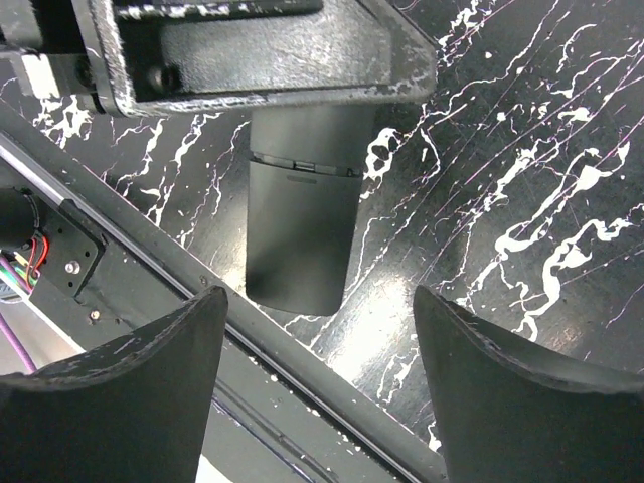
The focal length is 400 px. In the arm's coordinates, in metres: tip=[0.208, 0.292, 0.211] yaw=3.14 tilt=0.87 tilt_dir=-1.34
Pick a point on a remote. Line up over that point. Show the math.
Remote: pixel (302, 222)
Where the gripper would land: (321, 297)
Offset right in the image: about -0.001 m
Offset up in the image: about 0.027 m
Image right, in the arm's axes = (cos(yaw), sin(yaw)) = (cos(3.14), sin(3.14)) = (-1.000, 0.002)
Image up, in the arm's axes = (-sin(yaw), cos(yaw)) = (-0.002, -1.000)
Move = offset right * image right + offset up * image up = -0.001 * (-1.000, 0.002) + 0.027 * (-0.002, -1.000) = (0.001, -0.027) m
New position = tip + move = (0.208, 0.292) + (0.001, -0.027) = (0.209, 0.265) m
Distance to move = sqrt(0.001^2 + (-0.027)^2) = 0.027 m
Lined up already (within 0.02 m)? 0.027 >= 0.02, so no
